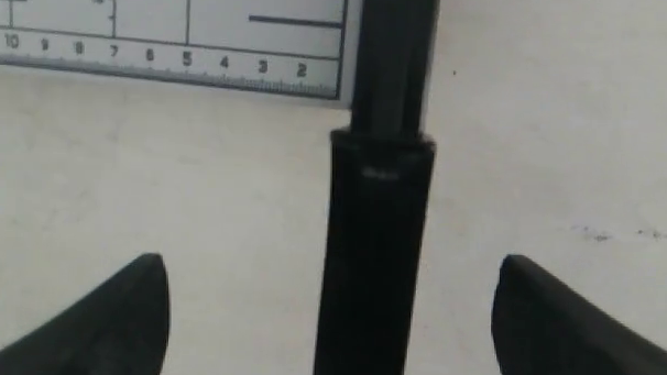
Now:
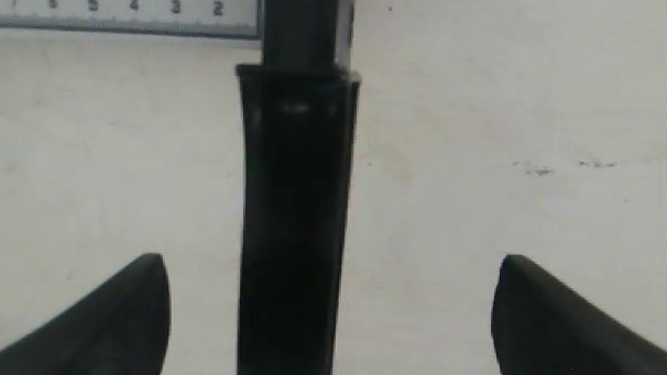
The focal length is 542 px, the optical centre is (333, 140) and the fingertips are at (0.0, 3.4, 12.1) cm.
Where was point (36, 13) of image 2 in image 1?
[134, 64]
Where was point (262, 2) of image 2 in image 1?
[347, 70]
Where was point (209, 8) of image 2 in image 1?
[293, 69]
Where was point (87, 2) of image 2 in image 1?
[182, 58]
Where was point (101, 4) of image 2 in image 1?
[194, 60]
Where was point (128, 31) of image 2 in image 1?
[216, 85]
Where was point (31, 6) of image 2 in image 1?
[129, 57]
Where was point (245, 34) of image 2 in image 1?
[325, 95]
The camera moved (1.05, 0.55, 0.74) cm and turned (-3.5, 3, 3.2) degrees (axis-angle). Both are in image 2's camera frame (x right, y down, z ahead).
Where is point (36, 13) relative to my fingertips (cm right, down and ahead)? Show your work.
In image 1: (134, 64)
Lens distortion: small
Corrected for the turn = (134, 64) rotated by (3.5, -3, -3.2) degrees = (94, 40)
Parallax in x = 94 − 36 = 58 px
Pixels from centre = 94 − 333 = -239 px
Depth = (focal length × move right − pixels from centre × move ahead) ÷ parallax = (542 × 1.05 − (-239) × 0.74) ÷ 58 = (569.1 − (-176.86)) ÷ 58 = 745.96 ÷ 58 = 12.9 cm
Right of the camera = (x − centre x) × depth ÷ focal length = (36 − 333) × 12.9 ÷ 542 = -7.1 cm
Down from the camera = (y − centre y) × depth ÷ focal length = (13 − 140) × 12.9 ÷ 542 = -3.0 cm
From the fingertips = (right, down, depth) − fingertips = (-7.1, -3.0, 12.9) − (0.0, 3.4, 12.1) = (-7.1, -6.4, 0.8) cm
Between the fingers? no
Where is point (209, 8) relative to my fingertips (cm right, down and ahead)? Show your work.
In image 1: (293, 69)
Lens distortion: small
Corrected for the turn = (293, 69) rotated by (3.5, -3, -3.2) degrees = (259, 38)
Parallax in x = 259 − 209 = 50 px
Pixels from centre = 259 − 333 = -74 px
Depth = (focal length × move right − pixels from centre × move ahead) ÷ parallax = (542 × 1.05 − (-74) × 0.74) ÷ 50 = (569.1 − (-54.76)) ÷ 50 = 623.86 ÷ 50 = 12.5 cm
Right of the camera = (x − centre x) × depth ÷ focal length = (209 − 333) × 12.5 ÷ 542 = -2.9 cm
Down from the camera = (y − centre y) × depth ÷ focal length = (8 − 140) × 12.5 ÷ 542 = -3.0 cm
From the fingertips = (right, down, depth) − fingertips = (-2.9, -3.0, 12.5) − (0.0, 3.4, 12.1) = (-2.9, -6.4, 0.4) cm
Between the fingers? no
